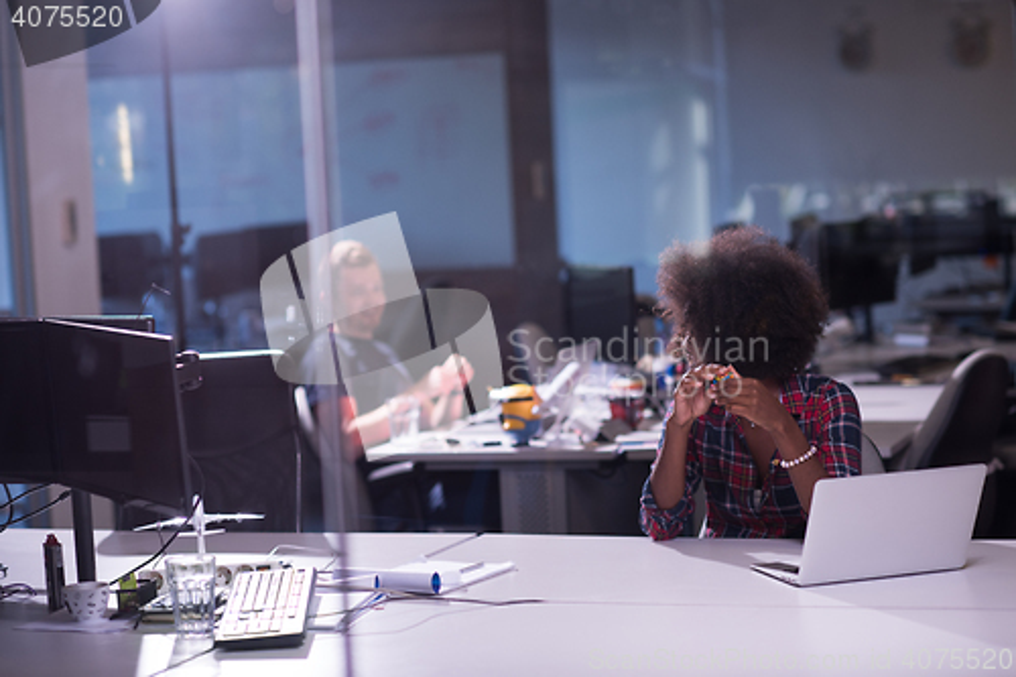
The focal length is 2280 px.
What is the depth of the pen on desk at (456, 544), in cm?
466.3
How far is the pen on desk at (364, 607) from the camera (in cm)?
420.8
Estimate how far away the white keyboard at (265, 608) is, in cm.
411.4
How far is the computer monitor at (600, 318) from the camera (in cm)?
725.6
